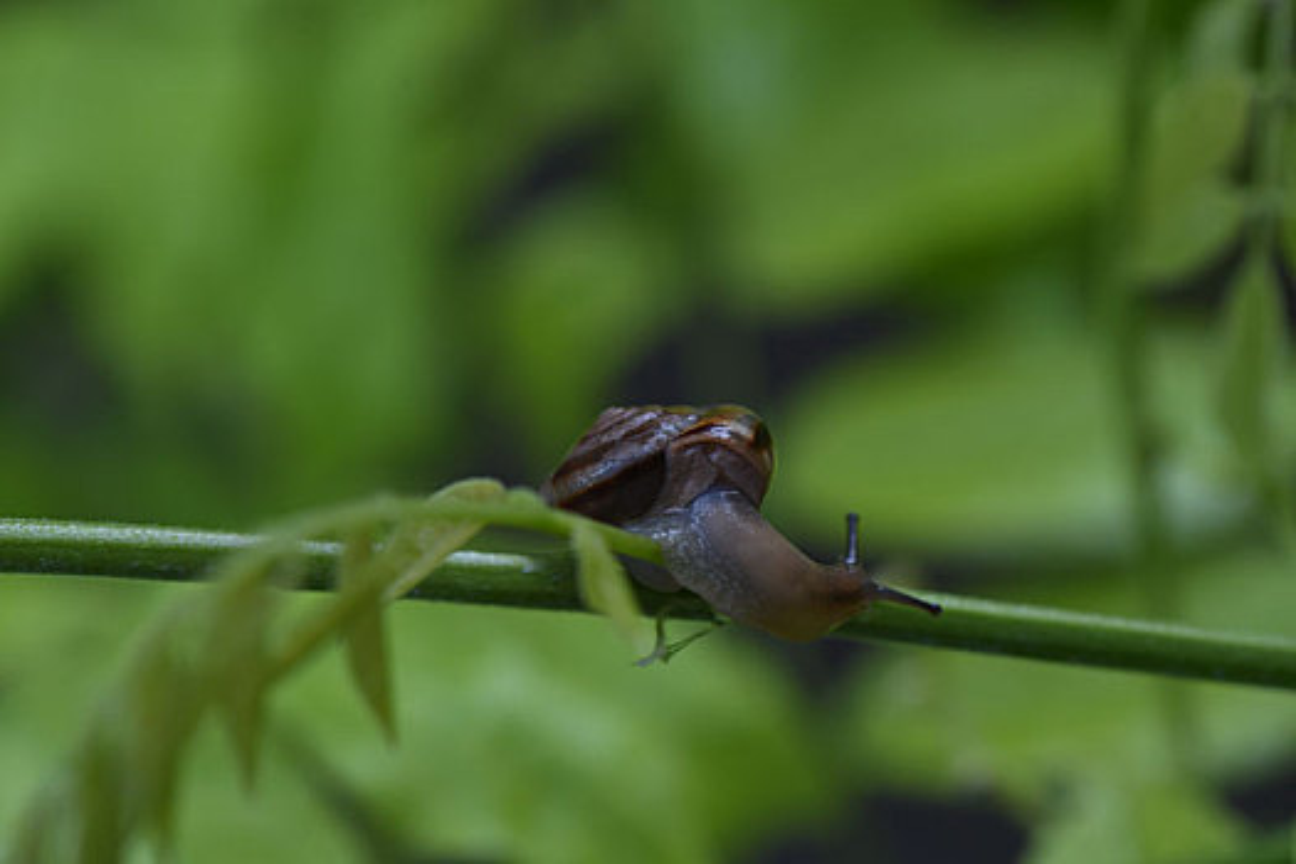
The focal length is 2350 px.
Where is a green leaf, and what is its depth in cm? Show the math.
Location: (1252, 366)
Opposite edges: (1250, 470), (1255, 260)
Apparent size = √((1255 − 1250)² + (470 − 260)²) = 210 px
Physical size ≈ 1.7 cm
Depth = focal length × physical size ÷ apparent size = 2350 × 1.7 ÷ 210 = 19.0 cm
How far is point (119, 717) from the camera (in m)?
0.134
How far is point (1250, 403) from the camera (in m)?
0.192
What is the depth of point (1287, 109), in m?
0.192
